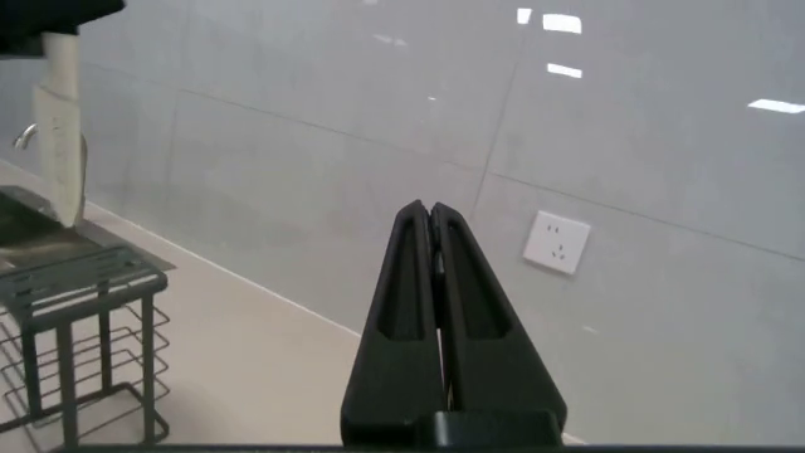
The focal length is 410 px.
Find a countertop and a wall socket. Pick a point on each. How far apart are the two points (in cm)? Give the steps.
Countertop: at (252, 365), depth ≈ 59.8 cm
Wall socket: at (557, 242), depth ≈ 67.8 cm
Gap across the image ≈ 50.9 cm
Depth gap = 67.8 − 59.8 = 8.0 cm
Distance = √(gap across the image² + depth gap²) = √(50.9² + 8.0²) = 51.5 cm
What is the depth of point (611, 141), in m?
0.618
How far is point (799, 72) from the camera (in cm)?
51.3
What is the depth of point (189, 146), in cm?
101.5
